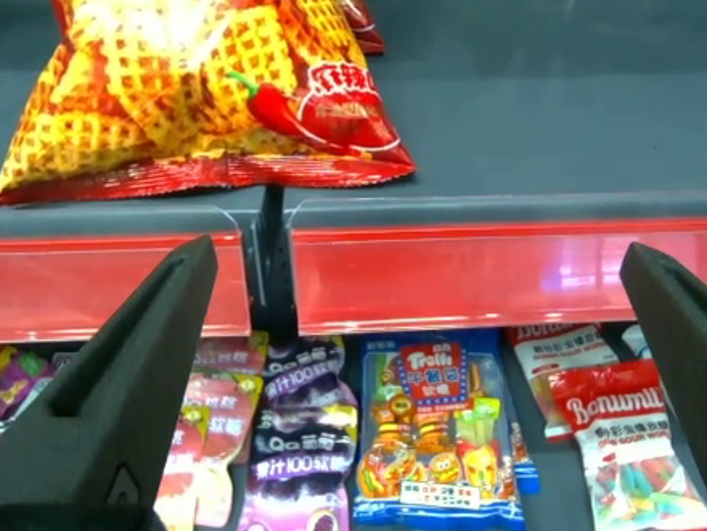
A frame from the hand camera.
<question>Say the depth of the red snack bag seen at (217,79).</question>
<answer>13.6 centimeters or so.</answer>
